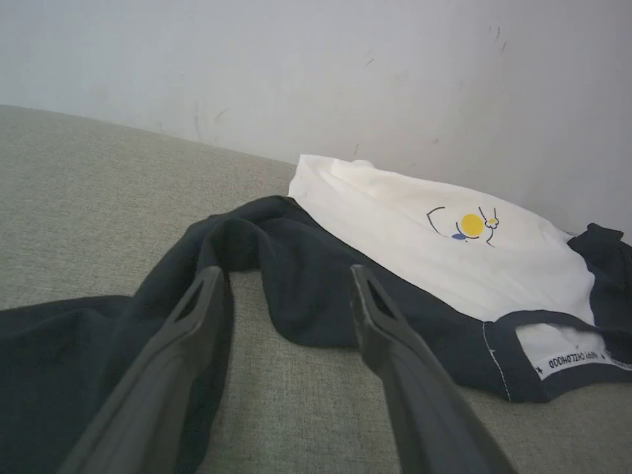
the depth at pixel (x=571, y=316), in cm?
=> About 27.0 cm
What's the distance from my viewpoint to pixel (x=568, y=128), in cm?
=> About 54.8 cm
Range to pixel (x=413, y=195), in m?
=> About 0.340 m
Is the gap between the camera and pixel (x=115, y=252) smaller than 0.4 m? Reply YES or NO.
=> YES
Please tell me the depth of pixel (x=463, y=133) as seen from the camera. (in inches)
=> About 21.3 in
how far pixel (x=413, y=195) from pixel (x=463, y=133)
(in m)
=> About 0.279 m
